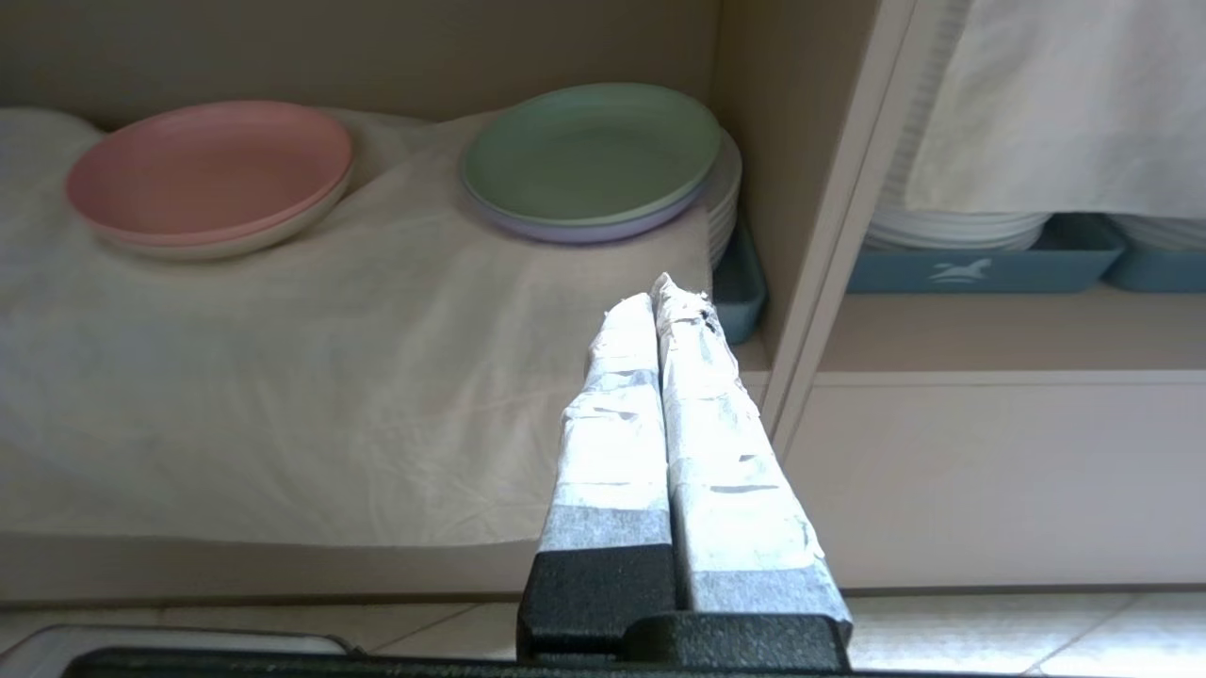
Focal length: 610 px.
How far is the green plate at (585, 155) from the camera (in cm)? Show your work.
True size ≈ 18.8 cm
Opposite edges: (461, 168), (720, 142)
Size in the image = sqrt((720 - 461)^2 + (168 - 142)^2) = 260 px
Distance = focal length * true size / size in the image = 610 * 18.8 / 260 = 44.1 cm
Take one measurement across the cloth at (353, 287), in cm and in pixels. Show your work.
True size ≈ 36.8 cm
Opposite edges: (351, 545), (355, 113)
Size in the image = sqrt((355 - 351)^2 + (545 - 113)^2) = 432 px
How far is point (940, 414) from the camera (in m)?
0.462
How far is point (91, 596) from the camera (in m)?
0.651
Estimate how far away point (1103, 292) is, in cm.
49.7
